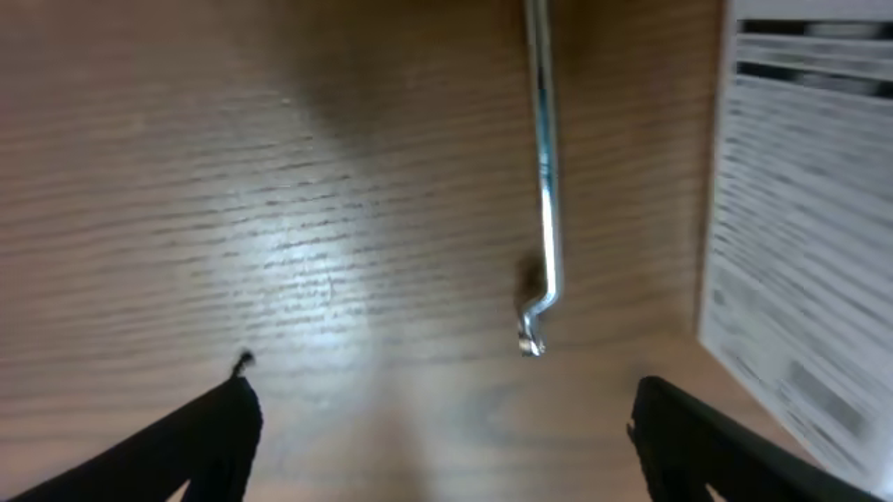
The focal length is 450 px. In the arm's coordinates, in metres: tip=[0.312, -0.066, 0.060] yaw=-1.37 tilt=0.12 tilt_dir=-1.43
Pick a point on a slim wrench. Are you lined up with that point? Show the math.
Slim wrench: pixel (532, 340)
Where the gripper would land: (418, 261)
Gap right in the image ≈ 0.044 m
Gap up in the image ≈ -0.035 m
Image right, in the arm's axes = (cos(yaw), sin(yaw)) = (cos(-1.37), sin(-1.37)) = (0.199, -0.980)
Image up, in the arm's axes = (-sin(yaw), cos(yaw)) = (0.980, 0.199)
Move = gap right · image right + gap up · image up = 0.044 · (0.199, -0.980) + (-0.035) · (0.980, 0.199) = (-0.026, -0.050) m
New position = tip + move = (0.312, -0.066) + (-0.026, -0.050) = (0.286, -0.116) m
Length of the move = √((-0.026)² + (-0.050)²) = 0.056 m
Lined up (within 0.02 m)? 0.056 ≥ 0.02, so no
